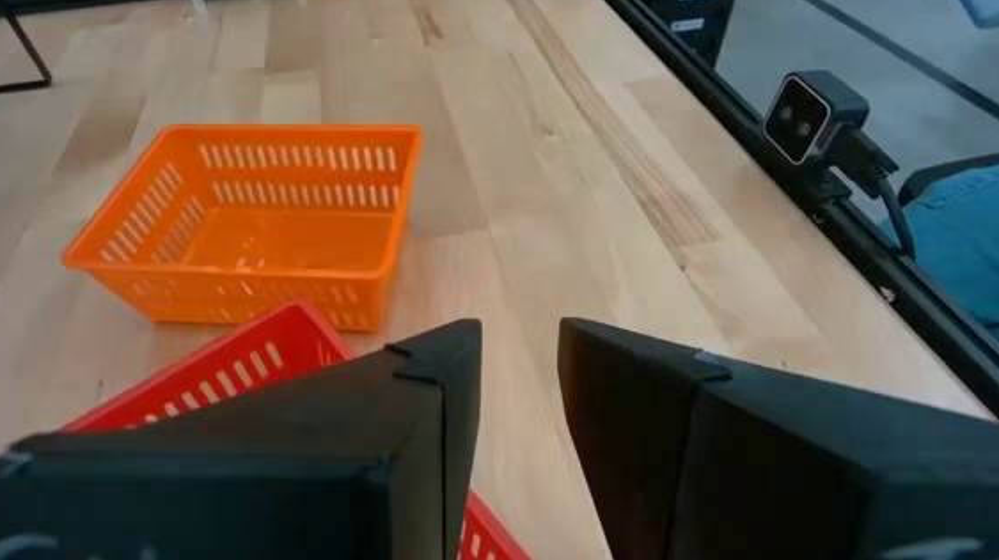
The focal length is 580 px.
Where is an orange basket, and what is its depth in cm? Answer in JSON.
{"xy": [251, 217], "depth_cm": 36.5}
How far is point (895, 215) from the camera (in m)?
0.321
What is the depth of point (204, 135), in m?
0.344
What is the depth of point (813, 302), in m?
0.303
